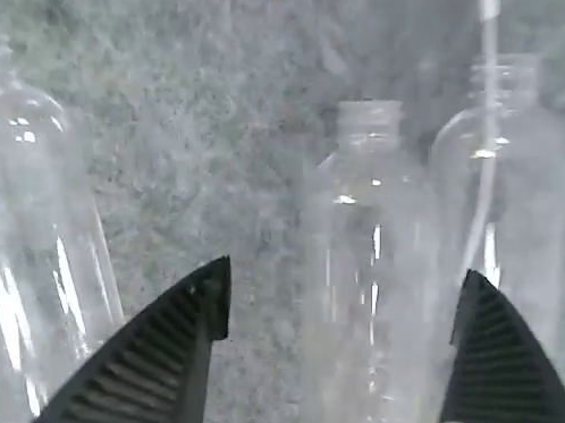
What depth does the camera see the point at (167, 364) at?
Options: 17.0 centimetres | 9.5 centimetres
9.5 centimetres
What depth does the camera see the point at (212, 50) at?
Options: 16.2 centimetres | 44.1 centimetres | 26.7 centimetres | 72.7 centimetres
16.2 centimetres
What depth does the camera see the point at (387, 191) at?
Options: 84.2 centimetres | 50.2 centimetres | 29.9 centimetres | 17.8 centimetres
17.8 centimetres
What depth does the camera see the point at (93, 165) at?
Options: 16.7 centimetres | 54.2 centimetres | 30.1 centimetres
16.7 centimetres
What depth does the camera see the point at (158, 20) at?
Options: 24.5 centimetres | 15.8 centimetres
15.8 centimetres
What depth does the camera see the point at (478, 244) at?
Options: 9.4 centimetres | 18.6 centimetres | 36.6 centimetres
18.6 centimetres
